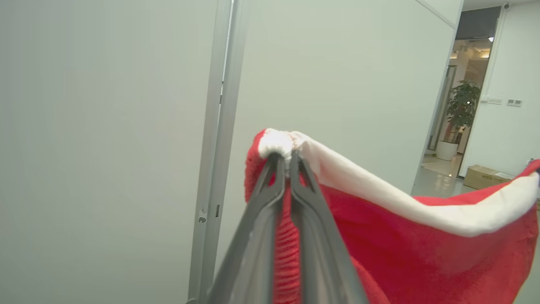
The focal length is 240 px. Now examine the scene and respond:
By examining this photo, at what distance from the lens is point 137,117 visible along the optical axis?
18.95 inches

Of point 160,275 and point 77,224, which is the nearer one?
point 77,224

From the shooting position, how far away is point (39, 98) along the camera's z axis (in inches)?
15.58

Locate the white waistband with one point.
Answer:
[404,196]

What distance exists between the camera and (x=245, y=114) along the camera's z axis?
2.023 feet

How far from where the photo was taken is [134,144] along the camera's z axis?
492mm

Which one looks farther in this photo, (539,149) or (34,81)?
(539,149)

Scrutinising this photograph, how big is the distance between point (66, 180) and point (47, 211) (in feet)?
0.221

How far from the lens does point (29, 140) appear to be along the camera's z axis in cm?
40.3

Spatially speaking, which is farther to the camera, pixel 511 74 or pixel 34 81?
pixel 511 74

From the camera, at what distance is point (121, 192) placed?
1.654 ft

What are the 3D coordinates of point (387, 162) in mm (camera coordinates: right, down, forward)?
(513, 47, 1008)

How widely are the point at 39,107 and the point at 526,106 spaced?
471.7 centimetres

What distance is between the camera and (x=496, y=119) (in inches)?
128.47

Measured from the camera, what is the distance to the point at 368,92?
0.833 m

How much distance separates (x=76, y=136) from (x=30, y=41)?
167mm

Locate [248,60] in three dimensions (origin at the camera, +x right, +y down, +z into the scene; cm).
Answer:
(-5.4, -22.8, 58.1)

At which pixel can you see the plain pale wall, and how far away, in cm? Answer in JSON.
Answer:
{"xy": [91, 123], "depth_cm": 44.4}

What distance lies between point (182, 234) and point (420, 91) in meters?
1.082
